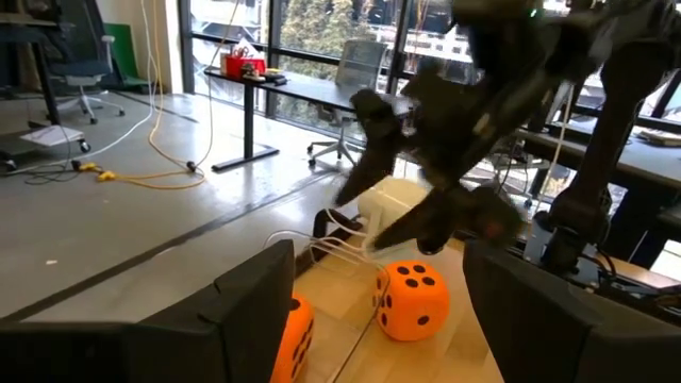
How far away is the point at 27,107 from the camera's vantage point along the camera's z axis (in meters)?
3.152

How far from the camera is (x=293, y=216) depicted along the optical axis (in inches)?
92.85

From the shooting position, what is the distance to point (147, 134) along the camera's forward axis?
3.343m

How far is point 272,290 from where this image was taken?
84mm

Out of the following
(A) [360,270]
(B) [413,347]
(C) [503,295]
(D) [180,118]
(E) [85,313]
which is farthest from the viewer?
(D) [180,118]

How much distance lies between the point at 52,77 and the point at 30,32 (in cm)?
77.2

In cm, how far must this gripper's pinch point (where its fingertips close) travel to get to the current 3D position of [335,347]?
37.7

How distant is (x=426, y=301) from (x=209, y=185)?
2423mm

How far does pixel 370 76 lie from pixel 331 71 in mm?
603

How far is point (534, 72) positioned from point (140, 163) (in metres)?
3.053

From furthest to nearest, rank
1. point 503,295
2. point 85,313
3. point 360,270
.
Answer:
point 85,313, point 360,270, point 503,295

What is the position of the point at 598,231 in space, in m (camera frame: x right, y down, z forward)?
(0.435, 0.062, 0.581)

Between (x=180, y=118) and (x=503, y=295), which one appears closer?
(x=503, y=295)

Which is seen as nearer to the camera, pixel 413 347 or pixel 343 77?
pixel 413 347

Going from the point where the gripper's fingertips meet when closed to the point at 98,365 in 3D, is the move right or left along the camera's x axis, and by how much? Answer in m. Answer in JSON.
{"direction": "left", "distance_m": 0.037}

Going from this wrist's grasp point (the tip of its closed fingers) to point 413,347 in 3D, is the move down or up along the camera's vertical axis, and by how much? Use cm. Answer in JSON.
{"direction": "down", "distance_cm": 18.5}

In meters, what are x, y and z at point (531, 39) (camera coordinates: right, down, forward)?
(0.145, -0.119, 0.263)

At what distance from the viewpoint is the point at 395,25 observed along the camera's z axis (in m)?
3.189

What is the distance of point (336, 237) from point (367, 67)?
2.831m

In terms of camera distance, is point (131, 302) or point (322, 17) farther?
point (322, 17)

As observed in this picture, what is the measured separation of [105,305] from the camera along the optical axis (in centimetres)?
147.1

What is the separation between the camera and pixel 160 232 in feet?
6.534

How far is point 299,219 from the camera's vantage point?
2.326 m

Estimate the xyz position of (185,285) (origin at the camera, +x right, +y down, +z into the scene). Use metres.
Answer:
(-0.760, 0.437, 1.647)

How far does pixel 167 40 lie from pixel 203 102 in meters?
0.814

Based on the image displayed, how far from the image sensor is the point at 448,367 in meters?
0.438

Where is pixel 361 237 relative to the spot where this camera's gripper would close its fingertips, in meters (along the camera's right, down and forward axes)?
(0.025, 0.066, 0.571)
